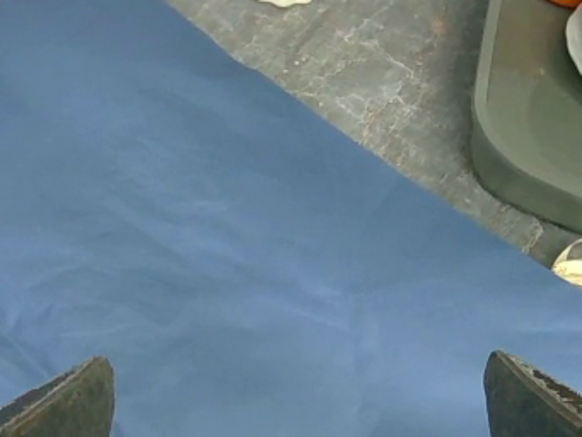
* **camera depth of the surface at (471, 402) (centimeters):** 41.1
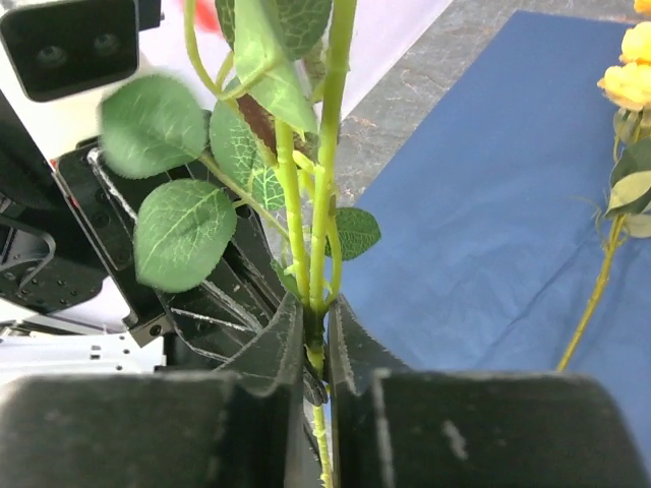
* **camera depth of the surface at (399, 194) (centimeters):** 53.5
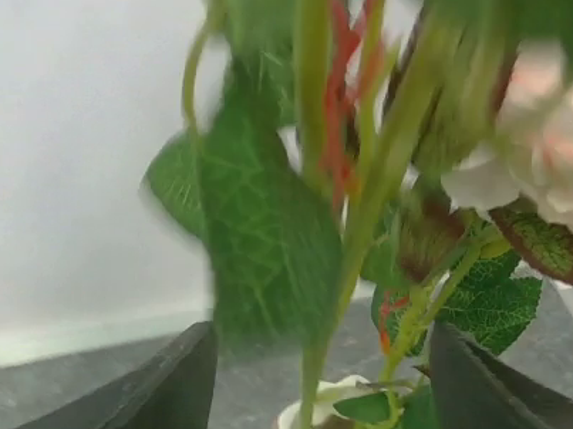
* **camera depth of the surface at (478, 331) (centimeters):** 20.1
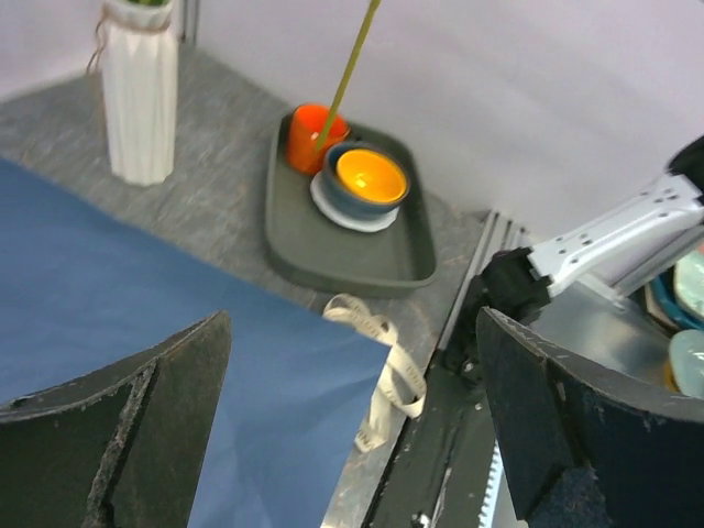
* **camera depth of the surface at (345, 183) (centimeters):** 63.9
